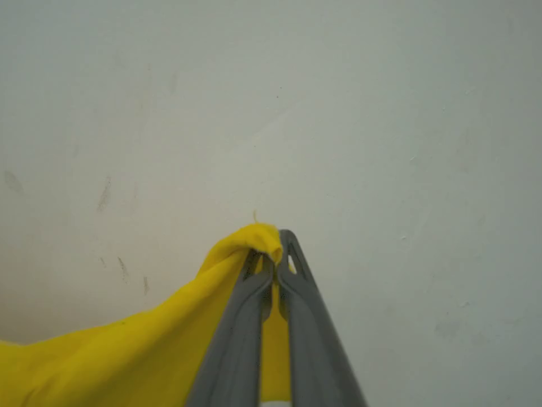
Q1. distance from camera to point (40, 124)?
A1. The depth is 17.9 cm.

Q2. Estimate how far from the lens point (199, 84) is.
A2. Depth: 17.7 cm.

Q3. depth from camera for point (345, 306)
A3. 21.5 cm, roughly.

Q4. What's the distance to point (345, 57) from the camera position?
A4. The depth is 17.5 cm.

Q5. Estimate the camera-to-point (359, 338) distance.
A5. Close to 22.3 cm.

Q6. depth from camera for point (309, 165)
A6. 19.0 cm from the camera.

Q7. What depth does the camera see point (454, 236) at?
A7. Approximately 20.5 cm.

